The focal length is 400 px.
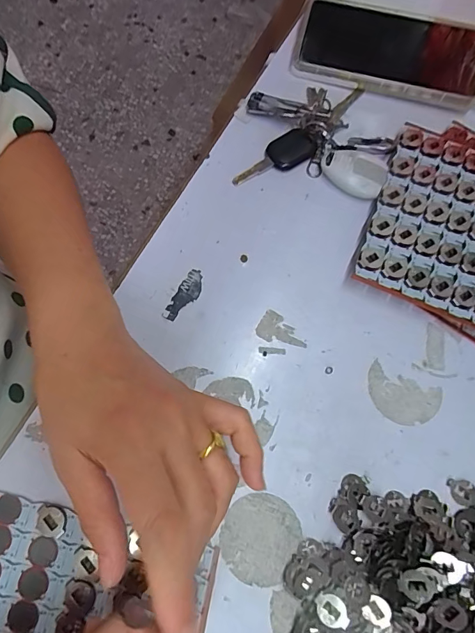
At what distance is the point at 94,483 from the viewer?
0.605 ft

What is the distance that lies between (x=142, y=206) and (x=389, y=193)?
0.948 meters

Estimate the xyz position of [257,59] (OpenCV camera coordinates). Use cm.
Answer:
(2.8, -44.8, 72.7)

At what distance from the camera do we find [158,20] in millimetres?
1417

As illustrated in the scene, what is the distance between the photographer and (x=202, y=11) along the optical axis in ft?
5.011

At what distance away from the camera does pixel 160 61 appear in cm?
135.0

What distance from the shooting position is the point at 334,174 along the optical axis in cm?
34.8

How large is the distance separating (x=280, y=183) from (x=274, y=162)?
1.9 centimetres

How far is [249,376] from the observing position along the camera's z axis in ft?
0.960

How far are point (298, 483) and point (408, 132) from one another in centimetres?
29.5

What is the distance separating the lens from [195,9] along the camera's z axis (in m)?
1.524

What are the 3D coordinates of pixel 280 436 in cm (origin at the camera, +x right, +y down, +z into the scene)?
(2.8, 8.4, 28.5)

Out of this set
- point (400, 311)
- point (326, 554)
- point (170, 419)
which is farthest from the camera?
point (400, 311)

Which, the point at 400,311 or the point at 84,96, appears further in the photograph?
the point at 84,96

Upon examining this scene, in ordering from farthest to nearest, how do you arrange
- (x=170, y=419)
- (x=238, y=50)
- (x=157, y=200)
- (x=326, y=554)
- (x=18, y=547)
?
(x=238, y=50) → (x=157, y=200) → (x=326, y=554) → (x=18, y=547) → (x=170, y=419)

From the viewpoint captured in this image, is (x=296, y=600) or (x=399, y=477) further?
(x=399, y=477)

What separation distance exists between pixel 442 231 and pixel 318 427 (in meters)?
0.180

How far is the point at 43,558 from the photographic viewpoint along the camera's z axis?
233 millimetres

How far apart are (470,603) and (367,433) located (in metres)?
0.107

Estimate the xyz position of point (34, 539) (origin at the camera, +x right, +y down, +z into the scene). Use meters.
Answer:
(-0.129, 0.142, 0.235)

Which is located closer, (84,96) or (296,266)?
(296,266)

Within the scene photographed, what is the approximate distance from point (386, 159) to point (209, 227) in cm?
15.7

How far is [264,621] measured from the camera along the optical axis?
0.248 metres
